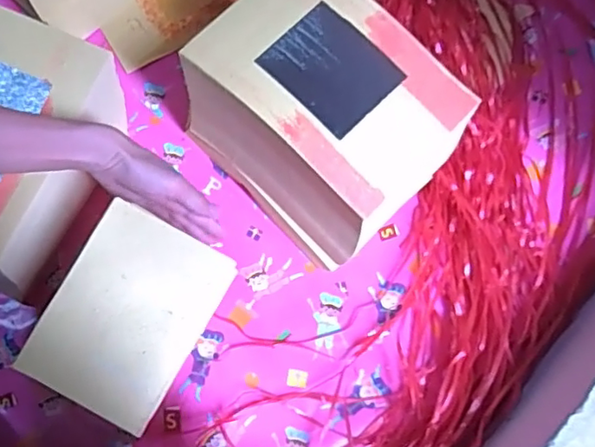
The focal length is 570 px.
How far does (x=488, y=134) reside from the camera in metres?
0.687

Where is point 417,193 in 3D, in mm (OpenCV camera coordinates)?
(134, -33, 679)

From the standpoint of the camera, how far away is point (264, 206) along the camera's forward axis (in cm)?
63.9

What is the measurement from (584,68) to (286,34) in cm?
41.1

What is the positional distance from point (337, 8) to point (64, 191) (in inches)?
12.14

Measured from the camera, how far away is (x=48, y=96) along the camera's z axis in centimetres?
52.6

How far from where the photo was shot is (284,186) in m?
0.575

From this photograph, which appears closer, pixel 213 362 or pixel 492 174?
pixel 213 362

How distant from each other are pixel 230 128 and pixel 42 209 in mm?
198

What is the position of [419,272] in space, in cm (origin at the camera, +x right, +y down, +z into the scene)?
(13.1, 5.5, 65.2)

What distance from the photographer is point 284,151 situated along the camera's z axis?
1.698ft

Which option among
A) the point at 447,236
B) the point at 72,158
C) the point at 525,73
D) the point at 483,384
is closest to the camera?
the point at 72,158

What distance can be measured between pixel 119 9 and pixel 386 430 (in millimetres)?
561

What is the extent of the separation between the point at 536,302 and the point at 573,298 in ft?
0.161

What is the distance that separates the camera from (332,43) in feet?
1.733

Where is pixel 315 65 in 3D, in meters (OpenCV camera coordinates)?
(0.014, -0.138, 0.519)

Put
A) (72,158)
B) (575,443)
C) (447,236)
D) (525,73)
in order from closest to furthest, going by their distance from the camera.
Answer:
(72,158), (575,443), (447,236), (525,73)

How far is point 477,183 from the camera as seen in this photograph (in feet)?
2.226

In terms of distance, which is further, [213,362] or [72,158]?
[213,362]

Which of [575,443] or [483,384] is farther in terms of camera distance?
[483,384]

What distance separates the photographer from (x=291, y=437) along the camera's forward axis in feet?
1.961

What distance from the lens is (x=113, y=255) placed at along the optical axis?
0.464 m

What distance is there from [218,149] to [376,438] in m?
0.347
